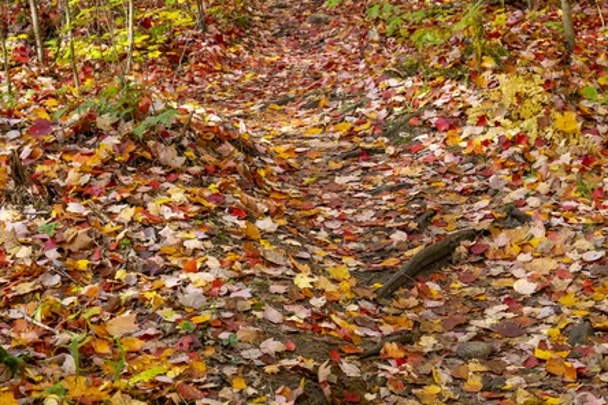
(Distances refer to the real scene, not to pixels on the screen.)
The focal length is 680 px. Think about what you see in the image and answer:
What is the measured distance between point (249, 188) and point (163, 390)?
2.51 metres

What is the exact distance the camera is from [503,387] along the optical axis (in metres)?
3.36

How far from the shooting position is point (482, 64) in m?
6.40

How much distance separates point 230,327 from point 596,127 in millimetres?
3653

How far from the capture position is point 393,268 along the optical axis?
4.43 metres

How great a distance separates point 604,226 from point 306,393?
2.50 metres

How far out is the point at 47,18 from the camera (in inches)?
384

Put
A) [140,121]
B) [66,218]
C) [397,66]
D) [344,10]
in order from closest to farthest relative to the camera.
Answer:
1. [66,218]
2. [140,121]
3. [397,66]
4. [344,10]

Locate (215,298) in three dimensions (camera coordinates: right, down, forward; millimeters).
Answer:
(-460, 504, 3563)

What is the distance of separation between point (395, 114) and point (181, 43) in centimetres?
420

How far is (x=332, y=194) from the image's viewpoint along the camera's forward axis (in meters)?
5.49

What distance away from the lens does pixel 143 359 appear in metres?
3.02

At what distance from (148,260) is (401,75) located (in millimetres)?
4290

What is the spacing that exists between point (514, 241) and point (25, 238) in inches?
120

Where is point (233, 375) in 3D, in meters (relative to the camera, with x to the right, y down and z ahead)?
(-0.31, 0.78, 3.05)

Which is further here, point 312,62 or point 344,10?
point 344,10

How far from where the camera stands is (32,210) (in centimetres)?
415

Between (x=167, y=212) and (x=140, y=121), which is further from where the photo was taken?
(x=140, y=121)

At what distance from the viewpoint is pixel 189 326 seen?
3.27m

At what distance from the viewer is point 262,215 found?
4714 millimetres

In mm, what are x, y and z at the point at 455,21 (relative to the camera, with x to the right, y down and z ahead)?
(1778, -2133, 7895)

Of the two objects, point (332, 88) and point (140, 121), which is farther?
point (332, 88)

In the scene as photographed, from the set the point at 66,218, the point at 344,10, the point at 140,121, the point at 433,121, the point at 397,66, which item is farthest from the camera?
the point at 344,10
